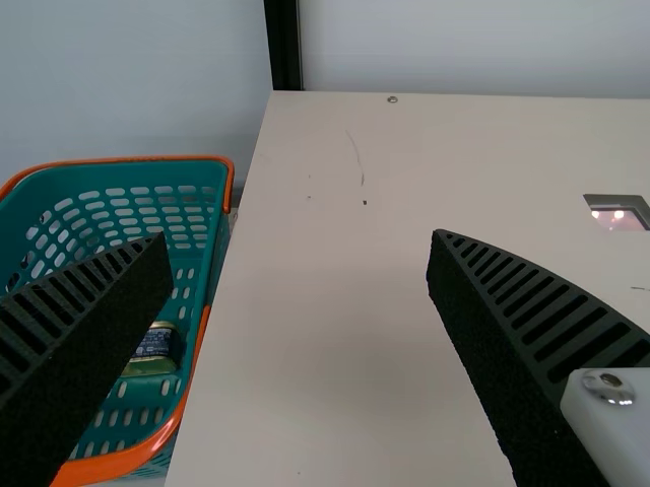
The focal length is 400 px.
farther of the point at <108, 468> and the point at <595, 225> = the point at <595, 225>
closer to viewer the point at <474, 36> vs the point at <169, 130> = the point at <474, 36>
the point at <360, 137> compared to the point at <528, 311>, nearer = the point at <528, 311>
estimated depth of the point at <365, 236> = 38 cm
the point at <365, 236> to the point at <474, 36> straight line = 35 cm
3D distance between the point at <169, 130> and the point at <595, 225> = 61 cm
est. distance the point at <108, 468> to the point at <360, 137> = 40 cm
